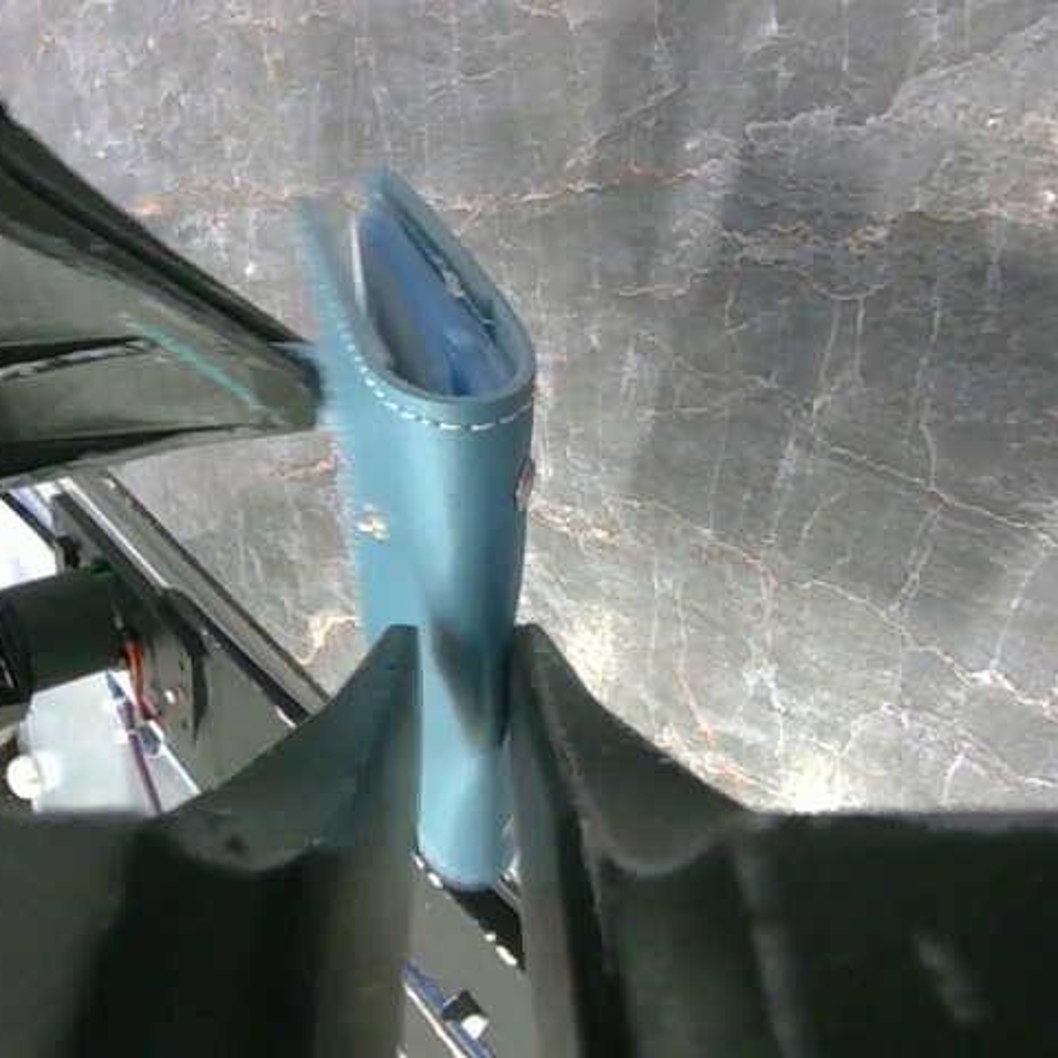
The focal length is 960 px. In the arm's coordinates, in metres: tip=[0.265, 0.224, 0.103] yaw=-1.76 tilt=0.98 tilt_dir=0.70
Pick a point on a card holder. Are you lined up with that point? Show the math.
Card holder: at (422, 358)
Where the gripper would land, going straight down: (798, 516)
Gap right in the picture ~ 0.004 m
Gap up in the picture ~ 0.046 m
Picture right, in the arm's axes = (cos(yaw), sin(yaw)) = (cos(-1.76), sin(-1.76)) = (-0.188, -0.982)
Picture up, in the arm's axes = (-sin(yaw), cos(yaw)) = (0.982, -0.188)
Move = gap right * picture right + gap up * picture up = 0.004 * (-0.188, -0.982) + 0.046 * (0.982, -0.188) = (0.044, -0.013) m
Target = tip + move = (0.265, 0.224) + (0.044, -0.013) = (0.309, 0.211) m
Distance to move = sqrt(0.044**2 + (-0.013)**2) = 0.046 m
Lined up (within 0.02 m)? 0.046 >= 0.02, so no
